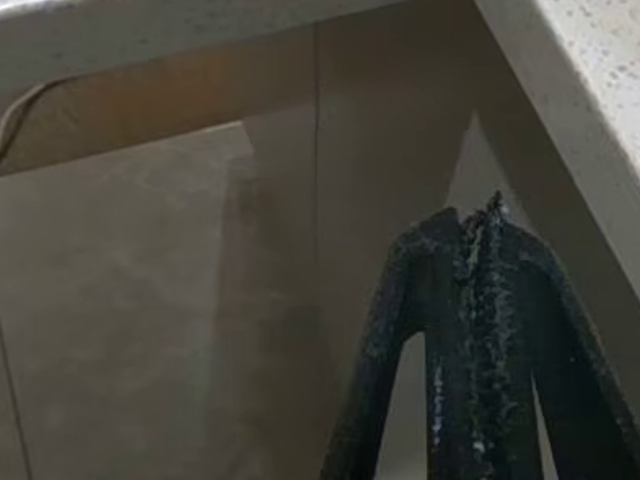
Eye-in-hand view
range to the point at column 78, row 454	1.16 m
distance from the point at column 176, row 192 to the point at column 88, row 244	0.13 m
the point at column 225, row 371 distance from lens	1.22 m
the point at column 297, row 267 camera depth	1.29 m
